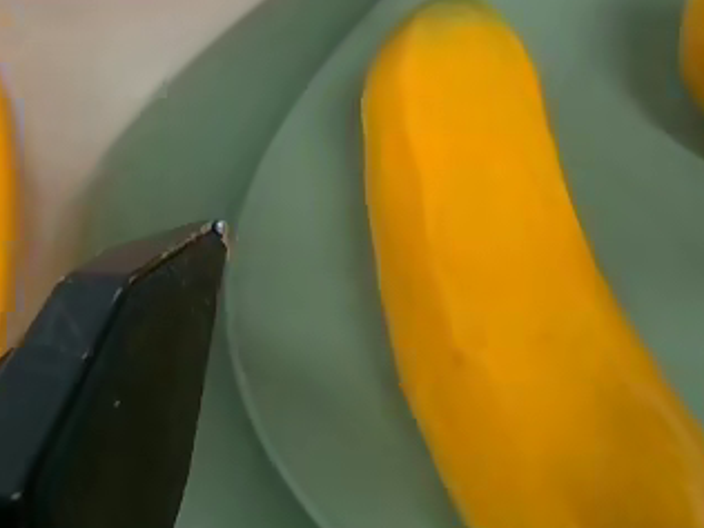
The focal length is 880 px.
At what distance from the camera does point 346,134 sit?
175mm

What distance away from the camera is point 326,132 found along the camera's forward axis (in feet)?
0.58

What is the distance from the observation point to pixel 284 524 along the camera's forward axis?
14.3 centimetres

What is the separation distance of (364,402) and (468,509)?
28 mm

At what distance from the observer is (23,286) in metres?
0.16

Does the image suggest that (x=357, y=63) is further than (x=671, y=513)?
Yes

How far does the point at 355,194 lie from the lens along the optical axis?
0.558 feet

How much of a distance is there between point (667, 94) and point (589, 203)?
3.6 cm

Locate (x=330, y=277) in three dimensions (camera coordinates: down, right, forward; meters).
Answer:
(0.002, -0.003, 0.162)

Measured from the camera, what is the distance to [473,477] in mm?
132

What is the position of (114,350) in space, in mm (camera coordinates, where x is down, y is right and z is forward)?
(7, -19, 73)

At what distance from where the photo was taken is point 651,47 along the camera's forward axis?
0.630 ft

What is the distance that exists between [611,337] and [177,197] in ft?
0.27

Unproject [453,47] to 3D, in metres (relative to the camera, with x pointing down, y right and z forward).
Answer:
(-0.039, 0.018, 0.156)

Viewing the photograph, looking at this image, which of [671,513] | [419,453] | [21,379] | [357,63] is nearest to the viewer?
[21,379]

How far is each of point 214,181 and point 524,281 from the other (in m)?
0.07

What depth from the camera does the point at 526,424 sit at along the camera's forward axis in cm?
12.9

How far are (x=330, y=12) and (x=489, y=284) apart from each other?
83 millimetres

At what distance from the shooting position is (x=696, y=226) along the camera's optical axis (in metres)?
0.17

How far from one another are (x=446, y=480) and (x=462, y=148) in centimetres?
5.4

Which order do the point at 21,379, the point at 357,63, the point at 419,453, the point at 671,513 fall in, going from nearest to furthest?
the point at 21,379, the point at 671,513, the point at 419,453, the point at 357,63

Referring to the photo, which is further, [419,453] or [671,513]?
[419,453]

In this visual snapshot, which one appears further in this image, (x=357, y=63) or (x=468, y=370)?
(x=357, y=63)
